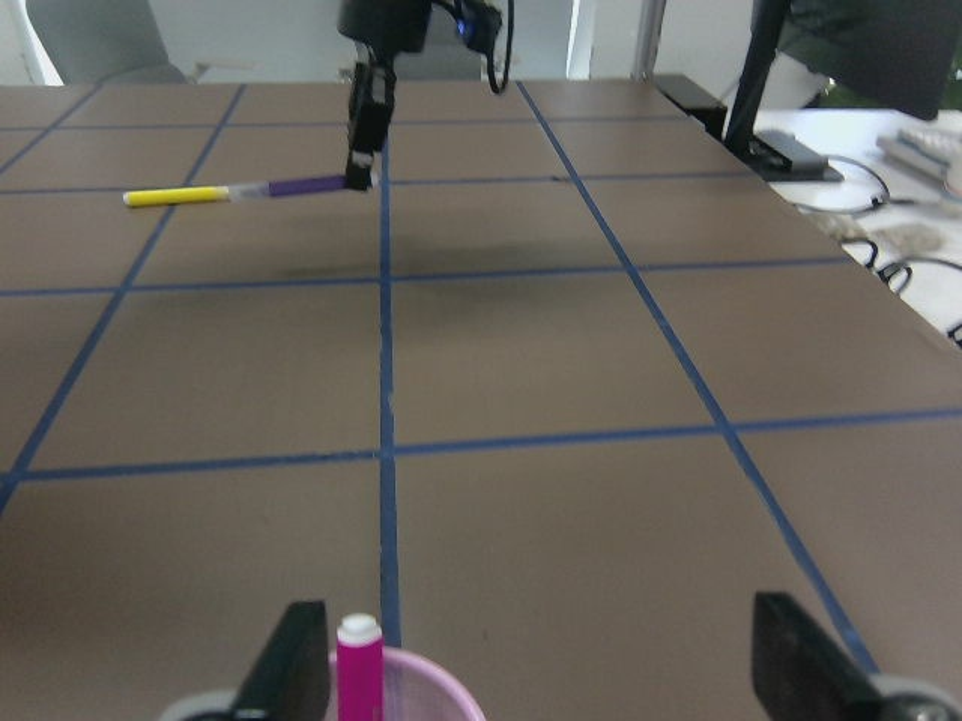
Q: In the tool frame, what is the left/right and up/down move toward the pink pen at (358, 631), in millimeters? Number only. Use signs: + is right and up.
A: -50, -30
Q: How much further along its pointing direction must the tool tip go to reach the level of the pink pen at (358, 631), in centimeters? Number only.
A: 4.7
